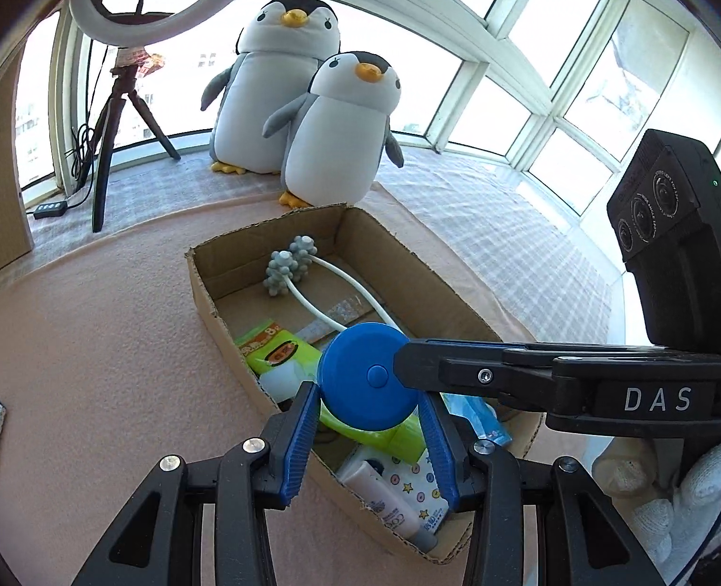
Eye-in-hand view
Operator: How far are the white massager @ (x=292, y=269) and the white tube @ (x=392, y=506) from each other? (Unit: cm) Answer in JSON.
Robot: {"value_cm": 18.4}
Operator: How far are the blue disc @ (x=368, y=376) and the green tube @ (x=282, y=352) from each other? (Unit: cm) Answer in JSON.
Robot: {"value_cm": 10.1}
Operator: How far are the spot at (x=331, y=289) and the cardboard box @ (x=204, y=297) from each other? (Unit: cm) Answer in JSON.
Robot: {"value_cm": 13.3}
Operator: How far are the spot at (x=422, y=504) and the spot at (x=151, y=371) from each other? (Unit: cm) Answer in JSON.
Robot: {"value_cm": 21.3}
Operator: How far are the spot at (x=326, y=254) and the spot at (x=247, y=310) from each other? (Unit: cm) Answer in JSON.
Robot: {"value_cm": 10.8}
